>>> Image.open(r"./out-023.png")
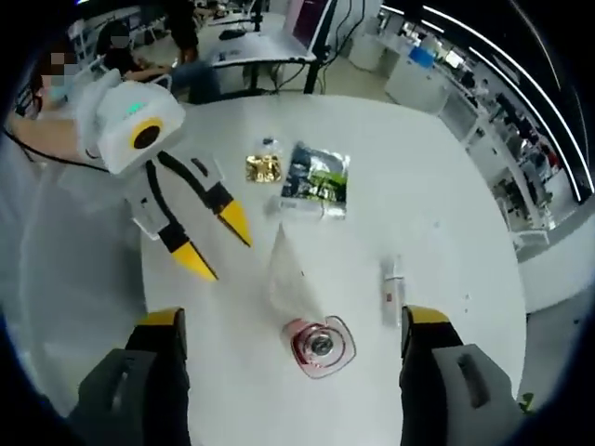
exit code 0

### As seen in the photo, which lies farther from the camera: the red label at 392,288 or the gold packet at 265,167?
I'd go with the gold packet.

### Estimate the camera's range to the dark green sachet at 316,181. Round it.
I'd say 36 cm.

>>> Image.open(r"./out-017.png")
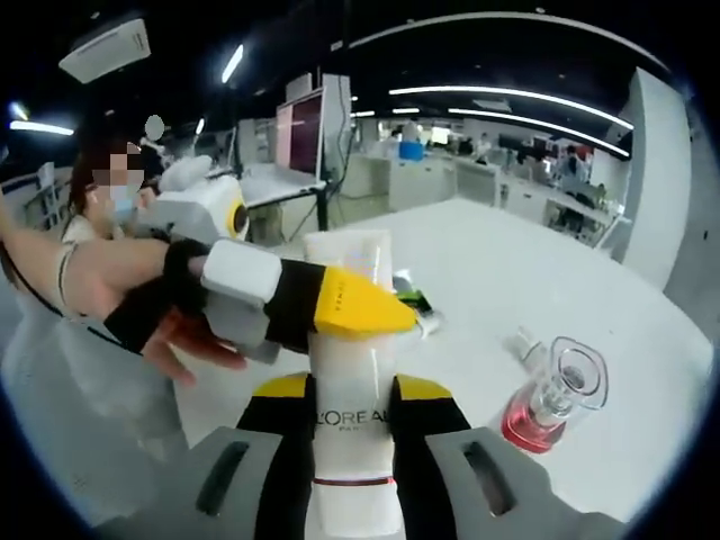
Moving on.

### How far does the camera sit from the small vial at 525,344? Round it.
25 cm, roughly.

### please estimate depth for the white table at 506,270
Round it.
Around 46 cm.

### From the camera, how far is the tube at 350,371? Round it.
10 cm from the camera.

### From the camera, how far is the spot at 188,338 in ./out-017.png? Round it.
Somewhere near 13 cm.

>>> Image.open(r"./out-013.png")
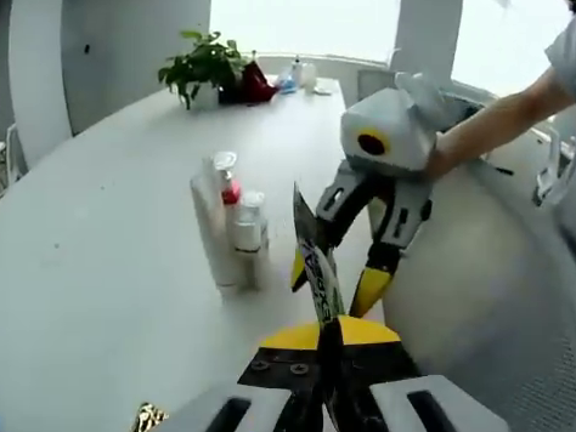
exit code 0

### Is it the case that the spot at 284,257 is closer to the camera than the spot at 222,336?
no

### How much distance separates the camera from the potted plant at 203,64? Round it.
Depth: 84 cm.

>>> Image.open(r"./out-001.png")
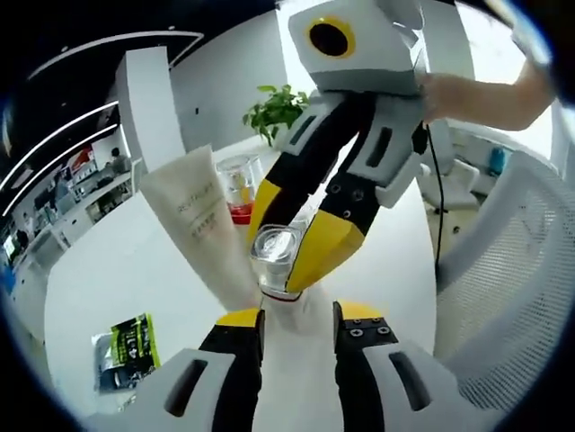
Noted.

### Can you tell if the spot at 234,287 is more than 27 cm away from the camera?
no

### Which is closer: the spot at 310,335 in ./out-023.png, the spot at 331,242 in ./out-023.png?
Looks like the spot at 310,335 in ./out-023.png.

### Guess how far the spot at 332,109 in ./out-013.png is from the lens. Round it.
Estimated at 103 cm.

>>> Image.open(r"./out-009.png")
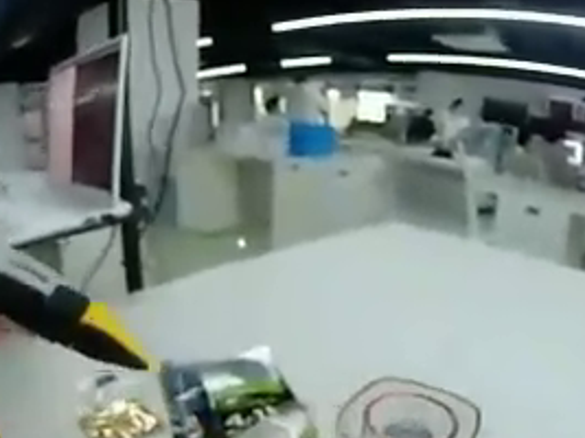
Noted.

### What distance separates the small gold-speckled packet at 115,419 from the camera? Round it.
Roughly 35 cm from the viewpoint.

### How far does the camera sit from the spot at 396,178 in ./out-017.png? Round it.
The spot at 396,178 in ./out-017.png sits about 282 cm away.

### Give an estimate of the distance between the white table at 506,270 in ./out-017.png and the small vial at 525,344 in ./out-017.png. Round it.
About 26 cm apart.

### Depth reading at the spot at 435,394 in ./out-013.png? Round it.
I'd estimate 5 cm.

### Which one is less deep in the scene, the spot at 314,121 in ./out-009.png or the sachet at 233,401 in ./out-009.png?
The nearer one is the sachet at 233,401 in ./out-009.png.

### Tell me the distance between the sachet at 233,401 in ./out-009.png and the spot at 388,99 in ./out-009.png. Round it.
I get 516 cm.

